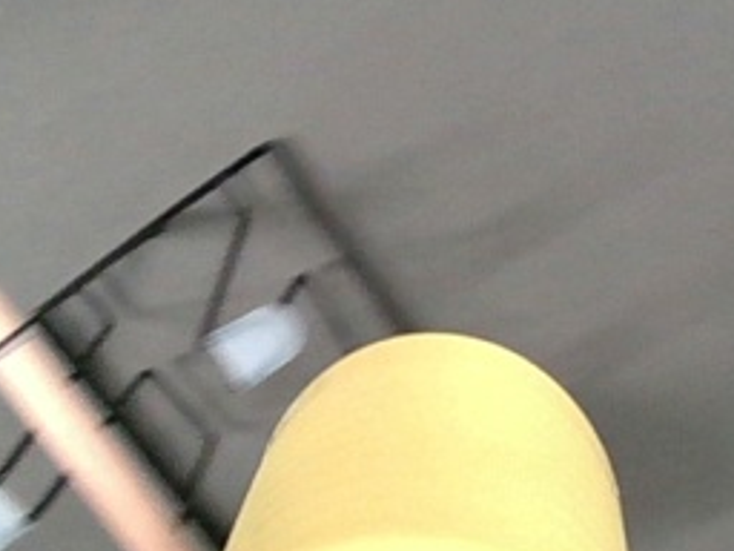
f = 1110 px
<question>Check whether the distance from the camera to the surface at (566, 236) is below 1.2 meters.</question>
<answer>Yes</answer>
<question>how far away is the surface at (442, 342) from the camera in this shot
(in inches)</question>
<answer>About 7.8 inches from the camera.</answer>
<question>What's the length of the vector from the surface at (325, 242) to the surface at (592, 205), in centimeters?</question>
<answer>Looks like 11.7 centimeters.</answer>
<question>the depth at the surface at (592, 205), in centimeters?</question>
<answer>I'd estimate 47.5 centimeters.</answer>
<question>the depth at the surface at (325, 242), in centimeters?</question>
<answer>Roughly 48.7 centimeters from the viewpoint.</answer>
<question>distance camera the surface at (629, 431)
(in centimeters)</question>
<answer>The camera is 49.8 centimeters from the surface at (629, 431).</answer>
